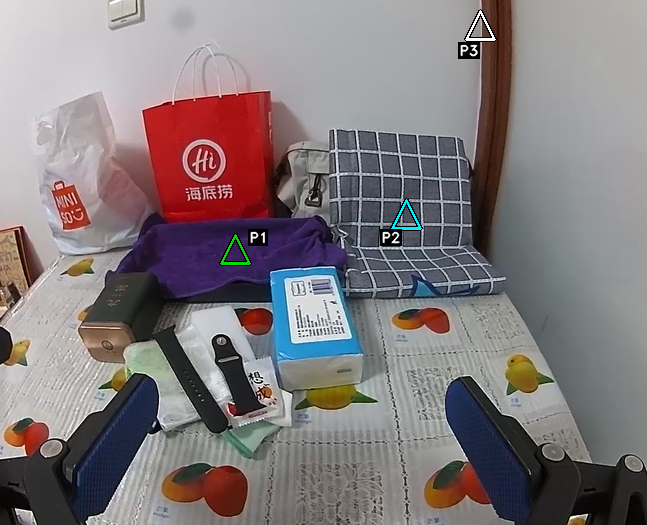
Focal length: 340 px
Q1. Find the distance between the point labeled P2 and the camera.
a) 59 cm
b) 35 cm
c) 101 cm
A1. a

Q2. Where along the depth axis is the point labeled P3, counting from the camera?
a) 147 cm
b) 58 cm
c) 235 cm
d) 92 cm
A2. b

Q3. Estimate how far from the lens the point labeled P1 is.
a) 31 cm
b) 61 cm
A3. b

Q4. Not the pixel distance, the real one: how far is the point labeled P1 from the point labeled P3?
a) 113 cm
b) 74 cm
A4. b

